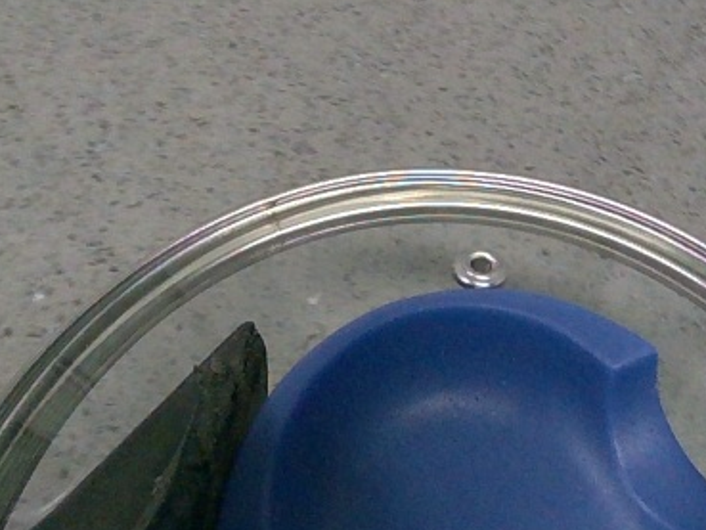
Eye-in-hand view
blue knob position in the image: <509, 452>
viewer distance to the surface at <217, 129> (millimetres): 256
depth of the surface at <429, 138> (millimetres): 257
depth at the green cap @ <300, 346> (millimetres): can't see any green cap
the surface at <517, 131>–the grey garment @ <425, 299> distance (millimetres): not visible
